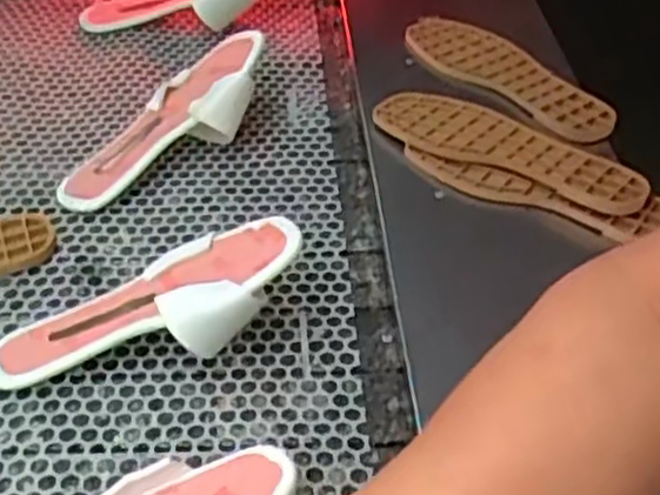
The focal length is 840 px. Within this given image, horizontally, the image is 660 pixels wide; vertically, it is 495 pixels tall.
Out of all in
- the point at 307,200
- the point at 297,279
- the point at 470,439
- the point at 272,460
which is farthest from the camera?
the point at 307,200

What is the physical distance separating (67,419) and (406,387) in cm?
25.6

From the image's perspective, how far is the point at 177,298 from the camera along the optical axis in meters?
0.615

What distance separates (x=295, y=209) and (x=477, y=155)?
0.580ft

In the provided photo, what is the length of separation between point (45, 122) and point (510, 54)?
1.662ft

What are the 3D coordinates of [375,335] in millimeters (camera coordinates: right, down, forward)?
(37, 72, 679)

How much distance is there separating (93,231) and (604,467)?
52.9cm

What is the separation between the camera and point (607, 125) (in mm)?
843

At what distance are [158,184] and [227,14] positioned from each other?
29.5 cm

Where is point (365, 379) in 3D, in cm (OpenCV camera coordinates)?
(2.7, 10.2, 64.5)

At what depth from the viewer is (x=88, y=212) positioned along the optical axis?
77.0 centimetres

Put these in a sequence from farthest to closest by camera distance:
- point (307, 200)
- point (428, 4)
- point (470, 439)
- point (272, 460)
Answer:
point (428, 4) → point (307, 200) → point (272, 460) → point (470, 439)

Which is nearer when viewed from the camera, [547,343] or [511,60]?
[547,343]

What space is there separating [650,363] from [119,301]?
42.2 cm

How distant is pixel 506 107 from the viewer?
2.852ft

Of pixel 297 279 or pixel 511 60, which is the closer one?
pixel 297 279

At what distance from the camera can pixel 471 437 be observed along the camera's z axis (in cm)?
35.1

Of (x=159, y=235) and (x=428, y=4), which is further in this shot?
(x=428, y=4)

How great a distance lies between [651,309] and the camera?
13.85 inches

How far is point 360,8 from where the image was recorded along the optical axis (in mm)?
1125

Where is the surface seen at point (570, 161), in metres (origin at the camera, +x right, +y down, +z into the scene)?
(0.218, -0.078, 0.782)

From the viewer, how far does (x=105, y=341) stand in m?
0.627

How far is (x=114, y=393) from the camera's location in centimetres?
62.4
